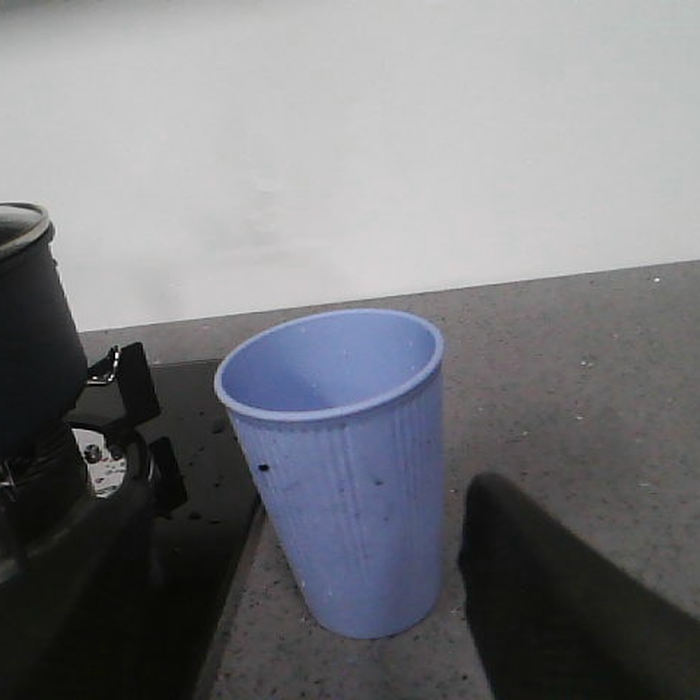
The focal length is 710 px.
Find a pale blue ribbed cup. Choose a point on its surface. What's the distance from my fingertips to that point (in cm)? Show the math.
Where the fingertips would meet: pixel (319, 528), depth ≈ 11.7 cm
Pale blue ribbed cup: pixel (344, 468), depth ≈ 22.8 cm
Ahead = object depth − fingertip depth = 22.8 − 11.7 = 11.1 cm
Right of the fingertips ≈ 0.9 cm
Down from the fingertips ≈ 1.1 cm
Straight-line distance = √(ahead² + right² + down²) = √(11.1² + 0.9² + 1.1²) = 11.2 cm
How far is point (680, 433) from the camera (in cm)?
35.0
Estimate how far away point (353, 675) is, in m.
0.256
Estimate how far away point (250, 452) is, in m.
0.244
